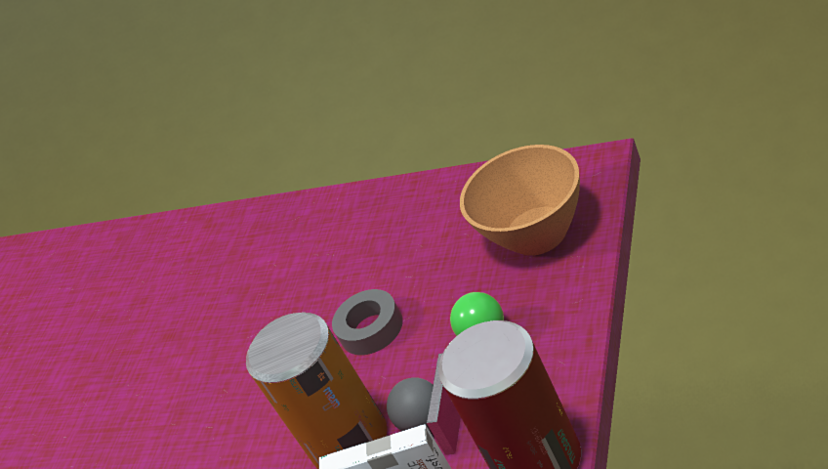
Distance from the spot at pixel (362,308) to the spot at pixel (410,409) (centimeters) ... 16.0
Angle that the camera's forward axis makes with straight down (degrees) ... 52
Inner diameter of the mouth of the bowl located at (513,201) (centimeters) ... 9.7
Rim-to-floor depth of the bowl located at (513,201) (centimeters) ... 4.9
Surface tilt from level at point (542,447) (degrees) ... 90
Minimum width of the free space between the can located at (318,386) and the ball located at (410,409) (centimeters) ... 0.8
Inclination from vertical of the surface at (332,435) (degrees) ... 0
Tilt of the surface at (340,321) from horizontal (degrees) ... 0
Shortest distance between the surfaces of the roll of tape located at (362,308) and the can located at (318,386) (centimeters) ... 5.8
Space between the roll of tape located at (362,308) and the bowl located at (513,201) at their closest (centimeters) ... 9.1
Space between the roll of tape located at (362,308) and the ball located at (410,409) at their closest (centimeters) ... 7.7
